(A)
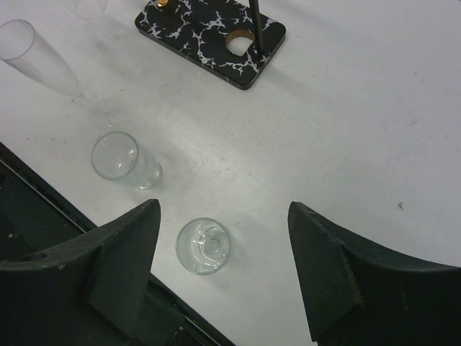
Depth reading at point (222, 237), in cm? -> approximately 33.9 cm
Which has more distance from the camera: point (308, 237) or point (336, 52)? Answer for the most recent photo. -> point (336, 52)
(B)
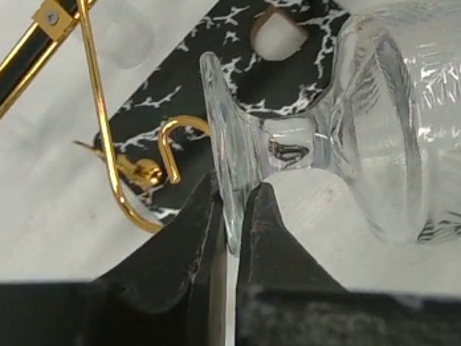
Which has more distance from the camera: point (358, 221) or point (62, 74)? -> point (62, 74)
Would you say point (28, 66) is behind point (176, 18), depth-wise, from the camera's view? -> no
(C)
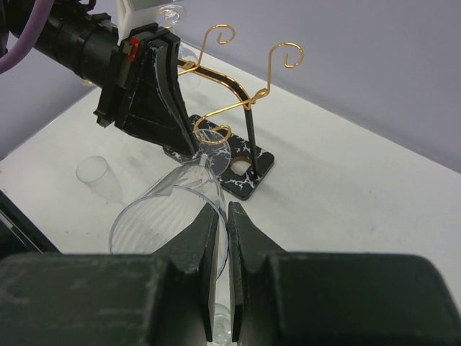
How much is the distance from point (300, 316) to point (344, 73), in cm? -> approximately 75.6 cm
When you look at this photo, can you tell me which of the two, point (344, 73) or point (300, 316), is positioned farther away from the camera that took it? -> point (344, 73)
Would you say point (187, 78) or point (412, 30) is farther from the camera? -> point (187, 78)
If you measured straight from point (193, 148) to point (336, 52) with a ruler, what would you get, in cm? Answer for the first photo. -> approximately 30.4 cm
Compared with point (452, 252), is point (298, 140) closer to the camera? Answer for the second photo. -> yes
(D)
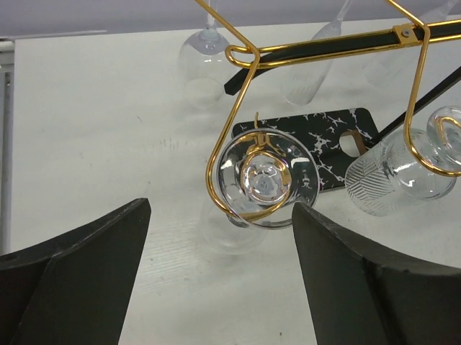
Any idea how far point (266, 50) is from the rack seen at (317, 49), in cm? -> approximately 4.1 cm
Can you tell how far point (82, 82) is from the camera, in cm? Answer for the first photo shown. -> approximately 53.7 cm
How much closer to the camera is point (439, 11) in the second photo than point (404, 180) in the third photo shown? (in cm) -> 53.4 cm
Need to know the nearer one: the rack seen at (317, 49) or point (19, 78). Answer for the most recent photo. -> the rack seen at (317, 49)
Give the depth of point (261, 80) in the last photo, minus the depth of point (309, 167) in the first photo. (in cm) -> 7.1 cm
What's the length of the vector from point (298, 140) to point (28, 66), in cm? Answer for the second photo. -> approximately 17.6 cm
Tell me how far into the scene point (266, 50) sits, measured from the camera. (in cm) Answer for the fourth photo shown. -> approximately 22.8 cm
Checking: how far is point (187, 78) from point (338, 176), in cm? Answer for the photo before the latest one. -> approximately 53.0 cm
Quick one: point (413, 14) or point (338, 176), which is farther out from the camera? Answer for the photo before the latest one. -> point (338, 176)
